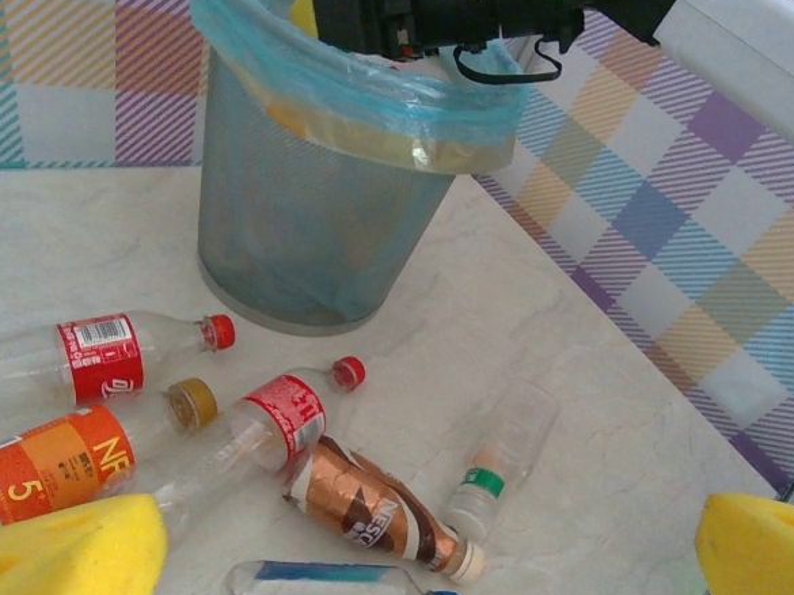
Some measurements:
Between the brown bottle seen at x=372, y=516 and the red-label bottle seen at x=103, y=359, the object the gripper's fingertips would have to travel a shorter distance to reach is the brown bottle.
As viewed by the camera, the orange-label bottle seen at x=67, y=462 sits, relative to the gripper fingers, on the left.
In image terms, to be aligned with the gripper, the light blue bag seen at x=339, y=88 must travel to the right.
